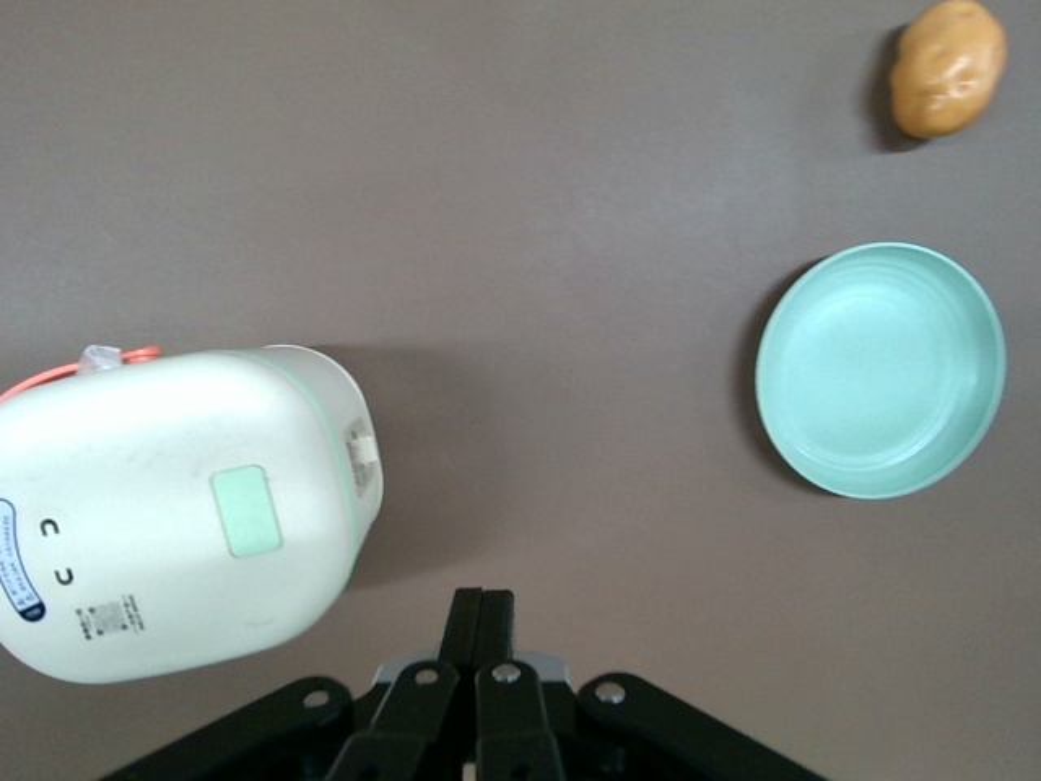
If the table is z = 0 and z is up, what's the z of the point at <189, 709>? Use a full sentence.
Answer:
The point at <189, 709> is 0.0 centimeters above the table.
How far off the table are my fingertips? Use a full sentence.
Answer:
The tool tip's height over the table is 33.9 centimeters.
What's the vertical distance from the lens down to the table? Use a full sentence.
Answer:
The camera is 48.6 centimeters above the table.
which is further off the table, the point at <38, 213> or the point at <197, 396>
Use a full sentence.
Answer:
The one that's higher is the point at <197, 396>.
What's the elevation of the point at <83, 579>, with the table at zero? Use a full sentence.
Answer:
Relative to the table, the height of the point at <83, 579> is 18.4 centimeters.
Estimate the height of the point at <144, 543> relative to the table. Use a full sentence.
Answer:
The point at <144, 543> is 18.5 centimeters above the table.
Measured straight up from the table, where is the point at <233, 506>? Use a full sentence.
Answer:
Relative to the table, the height of the point at <233, 506> is 18.3 centimeters.
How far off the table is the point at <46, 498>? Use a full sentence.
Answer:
Measured up from the table, the point at <46, 498> is at 18.5 centimeters.
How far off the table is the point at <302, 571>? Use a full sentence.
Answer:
The point at <302, 571> is 17.3 centimeters above the table.
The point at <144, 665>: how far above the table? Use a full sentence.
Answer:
Relative to the table, the height of the point at <144, 665> is 17.1 centimeters.
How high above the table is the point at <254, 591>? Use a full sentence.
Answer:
Relative to the table, the height of the point at <254, 591> is 17.7 centimeters.
